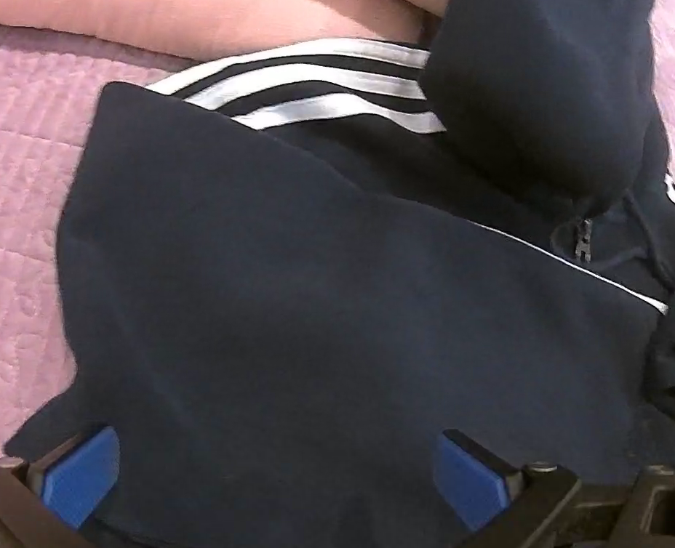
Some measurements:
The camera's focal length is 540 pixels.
Which sits in front relative to the camera, the spot at (558, 74) or the spot at (214, 544)? Format: JSON
Answer: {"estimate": "spot at (214, 544)"}
Find the difference in distance from the camera, the spot at (398, 123) versus the spot at (515, 451). I need it in cm. Format: JSON
Answer: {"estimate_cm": 5.2}
Give me the depth of the spot at (57, 421). I need it in cm. Format: JSON
Answer: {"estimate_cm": 17.4}
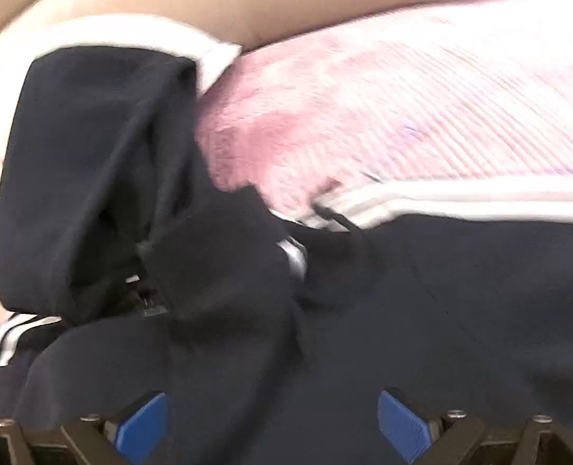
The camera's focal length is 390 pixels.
Which sits in front relative to the camera, the spot at (256, 30) or the spot at (139, 232)? Format: JSON
Answer: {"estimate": "spot at (139, 232)"}
Find the difference in distance from the camera, the spot at (469, 36) versus the spot at (17, 365). I need it in cm. Format: JSON
Answer: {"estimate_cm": 21.3}
Give me the depth of the spot at (457, 419). I need it in cm. Format: JSON
Answer: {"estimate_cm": 8.3}
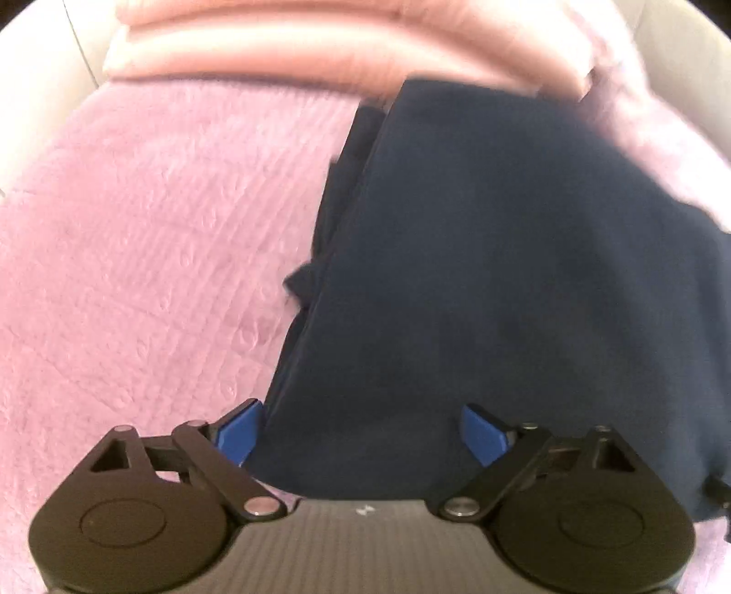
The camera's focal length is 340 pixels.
Which sits in front relative to the camera, the spot at (109, 465) or the spot at (393, 223)? Format: JSON
Answer: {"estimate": "spot at (109, 465)"}
Find the difference in distance from the camera, the spot at (404, 208) versus the spot at (433, 552). I need it in cm. Format: JSON
Answer: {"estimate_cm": 11.6}
Give me the depth of the spot at (278, 348). I need it in cm. Format: JSON
Answer: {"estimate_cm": 21.7}
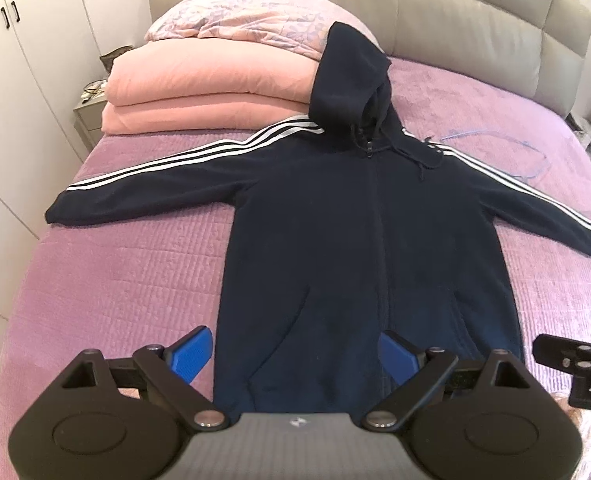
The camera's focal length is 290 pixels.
Which sits in front relative to the camera, the spot at (513, 61) or the spot at (407, 255)? Format: JSON
Answer: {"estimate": "spot at (407, 255)"}
Find the difference in distance from the camera, the spot at (253, 21) versus the spot at (78, 272). I need it in cm. Format: JSON
Answer: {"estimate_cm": 11.8}
Give me the depth of the spot at (215, 372). I need it in cm. Format: JSON
Answer: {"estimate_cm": 34.8}
